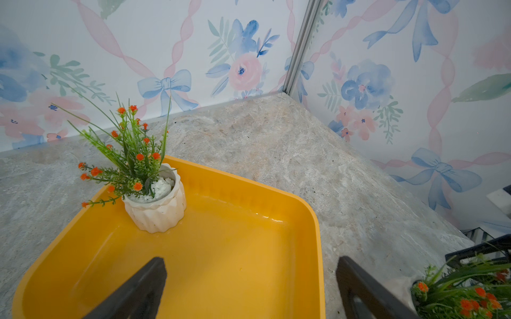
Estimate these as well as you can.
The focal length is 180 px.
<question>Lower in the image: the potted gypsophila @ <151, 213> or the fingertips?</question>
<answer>the fingertips</answer>
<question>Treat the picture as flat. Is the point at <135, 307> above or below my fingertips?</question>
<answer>below</answer>
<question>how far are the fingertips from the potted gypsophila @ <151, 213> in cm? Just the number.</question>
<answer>23.3</answer>
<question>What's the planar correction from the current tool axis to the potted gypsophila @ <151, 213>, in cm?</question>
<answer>15.2 left and 9.9 down</answer>
